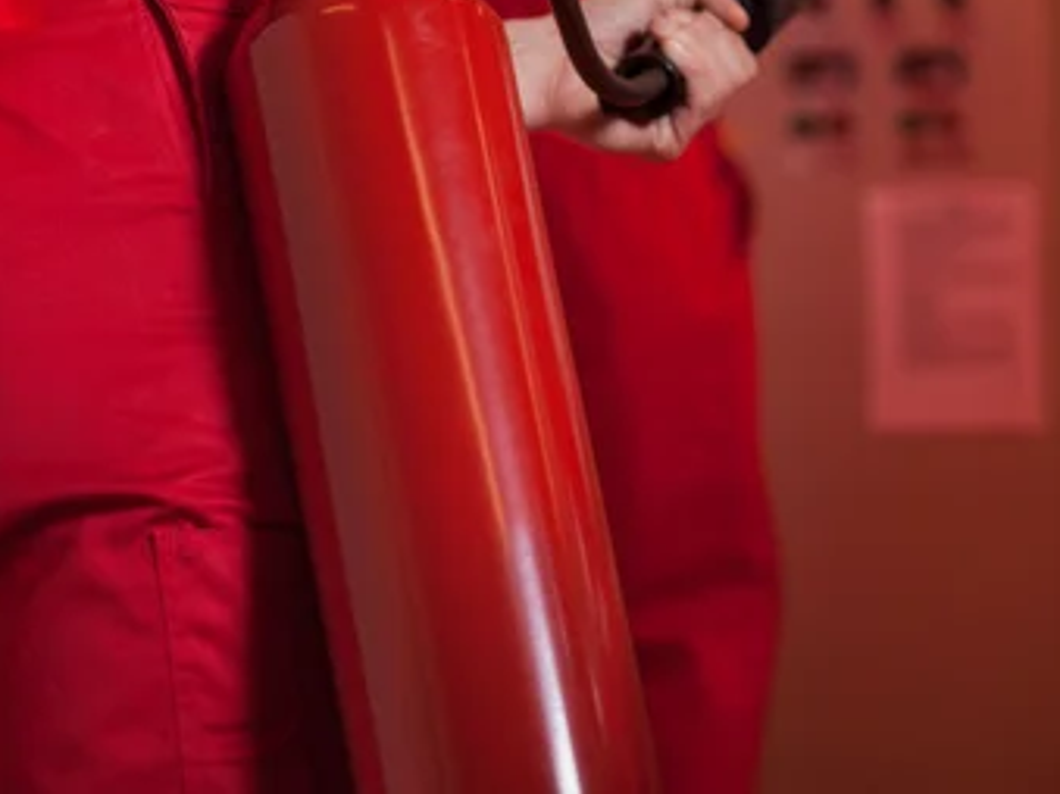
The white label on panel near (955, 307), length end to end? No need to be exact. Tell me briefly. Taking its longest dimension, the white label on panel near (955, 307) measures about 29 cm.
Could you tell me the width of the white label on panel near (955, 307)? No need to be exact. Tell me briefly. In reality, the white label on panel near (955, 307) is 20 cm wide.
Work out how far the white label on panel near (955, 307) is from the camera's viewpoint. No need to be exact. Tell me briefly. In camera coordinates, the white label on panel near (955, 307) has a depth of 498 cm.
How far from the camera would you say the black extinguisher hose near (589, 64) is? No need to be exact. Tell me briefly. From the lens, the black extinguisher hose near (589, 64) is about 291 cm away.
